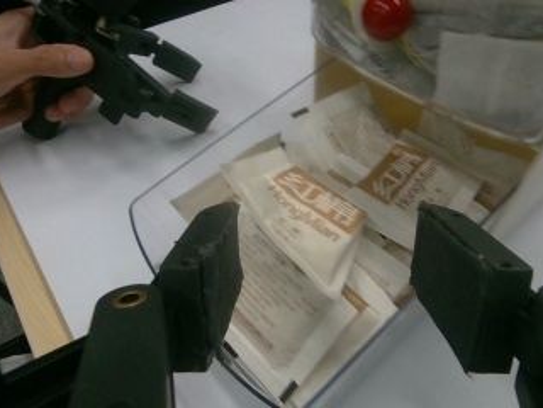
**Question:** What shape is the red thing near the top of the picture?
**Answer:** Round, like a ball.

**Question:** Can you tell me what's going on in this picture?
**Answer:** A clear container full of white packets with brown printing sits on a pale surface, framed by two dark gripper jaws. At the upper left, a hand holds another black gripper-like device. Another clear container with a round red object in it is at the upper right.

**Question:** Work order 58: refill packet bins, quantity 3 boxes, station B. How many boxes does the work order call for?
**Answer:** The work order calls for 3 boxes.

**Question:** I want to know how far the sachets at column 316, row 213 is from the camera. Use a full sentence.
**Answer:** The sachets at column 316, row 213 lies at roughly 0.157 m from the camera.

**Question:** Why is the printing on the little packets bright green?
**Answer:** The printing on the packets is actually brown, not green.

